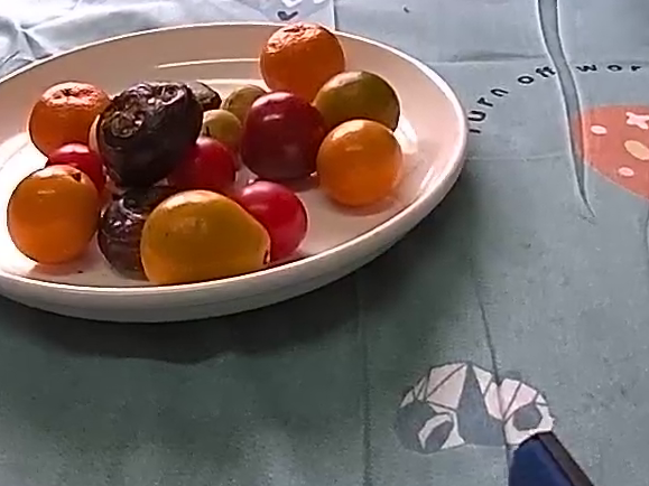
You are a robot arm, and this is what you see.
A list of the two items meant to run from right to left was accidentally written left to right. Which item heads that mistaken list, the small red tomato @ (269, 203) or the dark passion fruit @ (145, 132)? Format: JSON
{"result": "the dark passion fruit"}
Which side of the dark passion fruit @ (145, 132) needs a block so the small red tomato @ (269, 203) can't slide sideways into it, right or left, from the camera's view? Format: JSON
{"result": "right"}
